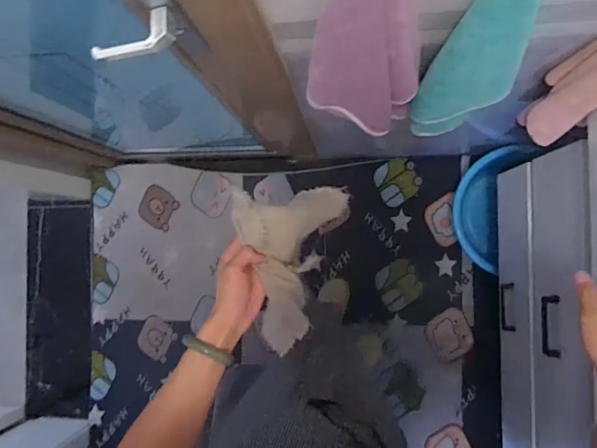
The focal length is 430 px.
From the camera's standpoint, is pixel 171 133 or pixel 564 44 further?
pixel 171 133

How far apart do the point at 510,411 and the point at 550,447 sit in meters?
0.185

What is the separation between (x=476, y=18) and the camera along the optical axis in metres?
0.447

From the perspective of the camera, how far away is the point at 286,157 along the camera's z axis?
56.52 inches

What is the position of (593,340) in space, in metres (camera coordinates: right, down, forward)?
(0.327, 0.129, 0.482)

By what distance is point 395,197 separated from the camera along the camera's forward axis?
1413mm

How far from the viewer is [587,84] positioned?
0.582 m

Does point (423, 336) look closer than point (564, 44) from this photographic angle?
No

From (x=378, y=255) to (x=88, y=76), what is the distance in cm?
110.8

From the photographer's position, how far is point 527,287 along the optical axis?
0.930 metres

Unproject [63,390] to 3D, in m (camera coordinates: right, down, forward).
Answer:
(-0.938, 0.663, 1.734)

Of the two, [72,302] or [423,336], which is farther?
[72,302]

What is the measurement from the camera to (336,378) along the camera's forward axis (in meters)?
1.386

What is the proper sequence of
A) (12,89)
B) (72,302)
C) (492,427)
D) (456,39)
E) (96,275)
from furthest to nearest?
(72,302)
(96,275)
(492,427)
(12,89)
(456,39)

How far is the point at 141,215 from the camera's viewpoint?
1541 mm

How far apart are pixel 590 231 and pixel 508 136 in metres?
0.598

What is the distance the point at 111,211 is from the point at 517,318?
1318mm

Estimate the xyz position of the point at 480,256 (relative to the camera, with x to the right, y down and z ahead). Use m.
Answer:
(0.534, 0.094, 1.273)

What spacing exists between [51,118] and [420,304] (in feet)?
4.268

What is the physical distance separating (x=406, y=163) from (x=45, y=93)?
44.24 inches

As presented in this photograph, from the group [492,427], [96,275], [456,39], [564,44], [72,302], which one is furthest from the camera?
[72,302]

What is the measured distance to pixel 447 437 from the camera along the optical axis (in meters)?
1.402

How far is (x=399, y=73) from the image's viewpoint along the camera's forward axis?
0.551 m
